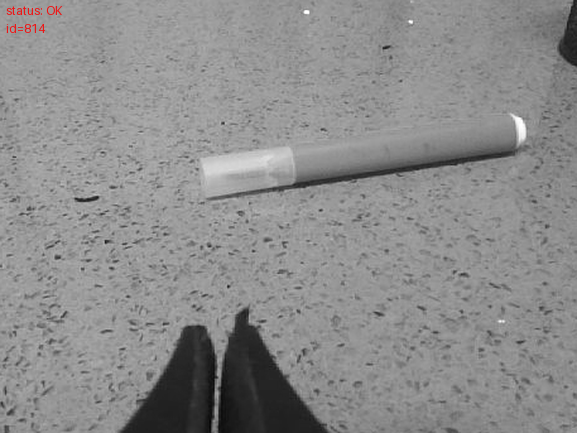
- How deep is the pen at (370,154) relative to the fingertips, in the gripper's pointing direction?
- 0.128 metres
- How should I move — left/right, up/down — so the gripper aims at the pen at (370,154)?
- right by 0.060 metres, up by 0.003 metres
